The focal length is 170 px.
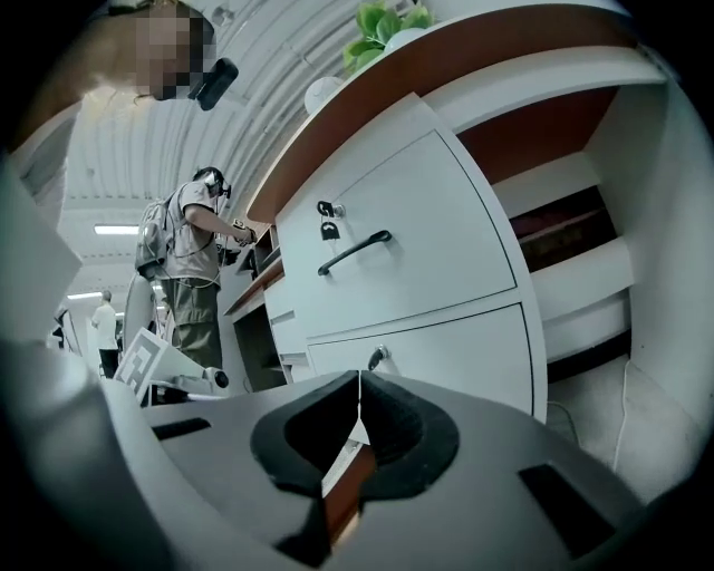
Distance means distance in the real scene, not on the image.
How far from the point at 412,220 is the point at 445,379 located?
0.543 feet

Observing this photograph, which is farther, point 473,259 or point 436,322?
point 436,322

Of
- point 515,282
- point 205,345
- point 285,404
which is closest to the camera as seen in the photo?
point 285,404

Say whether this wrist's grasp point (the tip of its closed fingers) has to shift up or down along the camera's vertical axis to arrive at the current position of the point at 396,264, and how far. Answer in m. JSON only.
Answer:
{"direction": "up", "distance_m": 0.077}

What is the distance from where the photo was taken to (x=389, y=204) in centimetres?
16.9

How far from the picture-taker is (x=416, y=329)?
0.541ft

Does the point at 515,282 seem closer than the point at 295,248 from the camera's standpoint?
Yes

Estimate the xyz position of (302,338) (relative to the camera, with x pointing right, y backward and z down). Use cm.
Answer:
(-10.0, -28.5, 9.0)

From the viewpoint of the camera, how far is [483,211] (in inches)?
4.59

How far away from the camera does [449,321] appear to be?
14.5cm

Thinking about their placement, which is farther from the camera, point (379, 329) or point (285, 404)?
point (379, 329)

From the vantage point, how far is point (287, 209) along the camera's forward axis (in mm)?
291

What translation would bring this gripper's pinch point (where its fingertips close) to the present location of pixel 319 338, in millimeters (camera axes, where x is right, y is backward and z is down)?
(-56, -152, 27)

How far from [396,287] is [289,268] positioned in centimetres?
20.7

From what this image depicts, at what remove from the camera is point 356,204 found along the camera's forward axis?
194mm

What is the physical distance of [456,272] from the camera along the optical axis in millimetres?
137

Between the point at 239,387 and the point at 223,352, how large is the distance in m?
0.282

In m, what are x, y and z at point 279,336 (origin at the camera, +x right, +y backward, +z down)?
(-0.312, -0.611, 0.188)

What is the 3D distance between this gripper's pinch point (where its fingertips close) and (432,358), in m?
0.098

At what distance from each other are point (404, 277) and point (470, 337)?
0.085 m

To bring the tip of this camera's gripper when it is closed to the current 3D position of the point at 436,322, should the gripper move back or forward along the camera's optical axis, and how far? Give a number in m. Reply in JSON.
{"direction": "forward", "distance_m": 0.046}

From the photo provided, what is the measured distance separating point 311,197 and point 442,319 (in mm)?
252

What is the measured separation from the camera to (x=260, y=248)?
4.378 feet

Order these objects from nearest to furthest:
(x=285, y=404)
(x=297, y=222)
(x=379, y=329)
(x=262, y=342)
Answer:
(x=285, y=404)
(x=379, y=329)
(x=297, y=222)
(x=262, y=342)

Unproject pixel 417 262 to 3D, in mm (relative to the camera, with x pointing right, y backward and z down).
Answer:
(57, -157, -25)

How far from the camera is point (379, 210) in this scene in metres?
0.177

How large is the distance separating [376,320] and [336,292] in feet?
0.226
